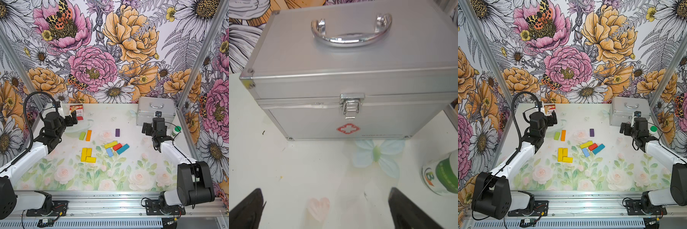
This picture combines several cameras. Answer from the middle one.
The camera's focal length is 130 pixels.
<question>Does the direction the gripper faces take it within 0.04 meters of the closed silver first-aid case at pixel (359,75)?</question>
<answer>no</answer>
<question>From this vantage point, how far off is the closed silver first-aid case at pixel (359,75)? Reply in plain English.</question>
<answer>Around 0.142 meters.</answer>
